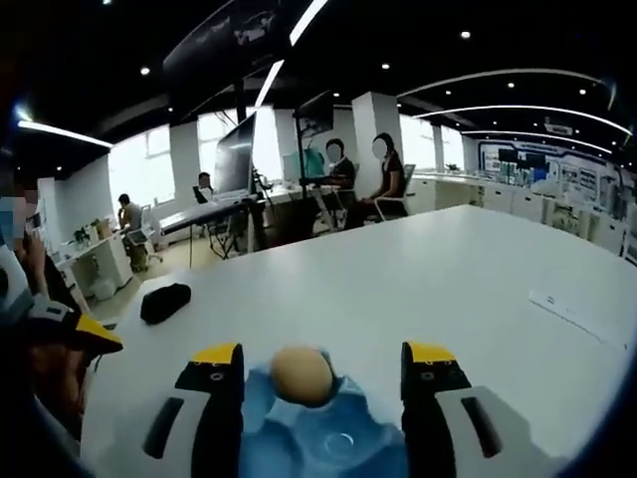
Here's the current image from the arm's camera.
Between the point at (372, 254) and the white table located at (448, 278), how far is it?
0.159 m
I'd like to know the distance between the point at (417, 112) and the point at (157, 296).
6.681 m
Along the viewing direction, how far away is the white table located at (448, 278)?
0.281 m
Does the point at (287, 207) appear deeper in the image than the point at (194, 321)?
yes
I'd like the distance from the camera to the point at (417, 112).
4.688 m
